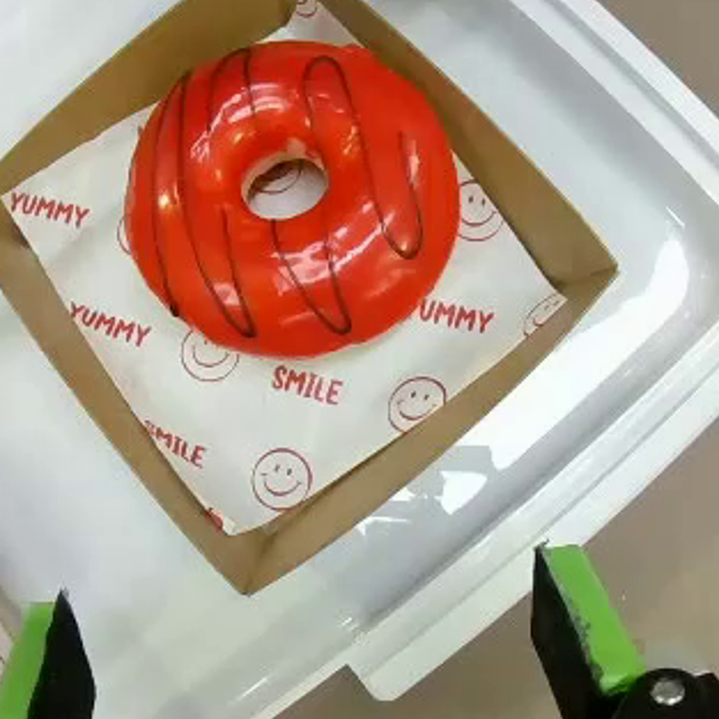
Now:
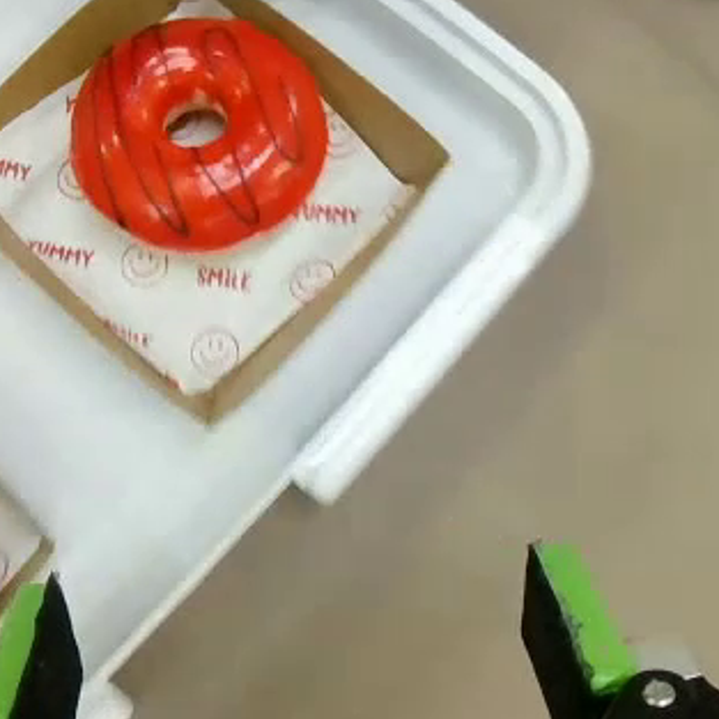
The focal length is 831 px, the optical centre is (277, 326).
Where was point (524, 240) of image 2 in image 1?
[699, 386]
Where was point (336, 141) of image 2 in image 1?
[472, 219]
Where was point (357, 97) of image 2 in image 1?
[503, 167]
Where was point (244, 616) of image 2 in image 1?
out of view
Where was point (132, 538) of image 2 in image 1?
[152, 681]
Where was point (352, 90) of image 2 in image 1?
[498, 157]
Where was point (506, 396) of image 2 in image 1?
[642, 572]
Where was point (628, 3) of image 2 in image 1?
out of view
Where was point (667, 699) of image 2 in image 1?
on the gripper
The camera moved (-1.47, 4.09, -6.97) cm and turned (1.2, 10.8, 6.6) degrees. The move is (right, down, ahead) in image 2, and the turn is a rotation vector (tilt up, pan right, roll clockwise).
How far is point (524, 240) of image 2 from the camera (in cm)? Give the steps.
In image 1: (699, 386)
Lens distortion: too large to triangulate
Estimated depth ≈ 29.0 cm
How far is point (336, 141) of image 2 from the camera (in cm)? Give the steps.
In image 1: (472, 219)
Lens distortion: small
Without the rotation = (472, 219) rotated by (-1.2, -10.8, -6.6) degrees = (300, 227)
Disparity in y = 227 − 141 = 86 px
Pixels from centre = 227 − 326 = -99 px
Depth = (focal length × move down − pixels from centre × move ahead) / disparity = (831 × 4.09 − (-99) × (-6.97)) / 86 = (3398.79 − 690.03) / 86 = 2708.76 / 86 = 31.5 cm
